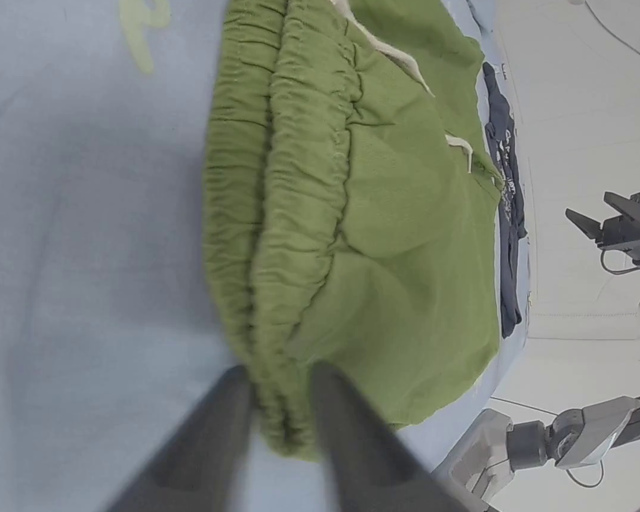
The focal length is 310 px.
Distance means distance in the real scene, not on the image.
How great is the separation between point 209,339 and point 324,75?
9.8cm

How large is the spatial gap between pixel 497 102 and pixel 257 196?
742 mm

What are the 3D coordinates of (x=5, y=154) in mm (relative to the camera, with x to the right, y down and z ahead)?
(-82, -24, 53)

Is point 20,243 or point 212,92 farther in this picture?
point 212,92

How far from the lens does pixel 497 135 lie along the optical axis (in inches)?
22.67

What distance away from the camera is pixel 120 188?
0.079 meters

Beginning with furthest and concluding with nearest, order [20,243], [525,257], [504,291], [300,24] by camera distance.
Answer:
[525,257]
[504,291]
[300,24]
[20,243]

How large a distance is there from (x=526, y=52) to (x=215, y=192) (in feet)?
4.731

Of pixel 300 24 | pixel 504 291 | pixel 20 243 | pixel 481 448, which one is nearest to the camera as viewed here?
pixel 20 243

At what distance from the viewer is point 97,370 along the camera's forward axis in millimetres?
75

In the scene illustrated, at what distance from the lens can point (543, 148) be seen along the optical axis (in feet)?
3.004

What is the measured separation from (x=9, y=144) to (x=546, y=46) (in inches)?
59.10

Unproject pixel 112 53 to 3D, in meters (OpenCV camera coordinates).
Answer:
(-0.065, -0.064, 0.072)

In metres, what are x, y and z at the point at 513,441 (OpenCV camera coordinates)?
(0.334, 0.324, 0.453)

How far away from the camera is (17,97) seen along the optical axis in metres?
0.053

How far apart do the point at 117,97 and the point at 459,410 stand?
434 millimetres

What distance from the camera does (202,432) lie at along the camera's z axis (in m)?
0.068

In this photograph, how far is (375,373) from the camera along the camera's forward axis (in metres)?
0.119

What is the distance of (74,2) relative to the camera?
58 mm

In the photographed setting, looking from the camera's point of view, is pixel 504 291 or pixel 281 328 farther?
pixel 504 291

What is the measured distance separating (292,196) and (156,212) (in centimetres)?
4.4

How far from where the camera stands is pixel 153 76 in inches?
3.29

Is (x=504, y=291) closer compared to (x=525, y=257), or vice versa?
(x=504, y=291)
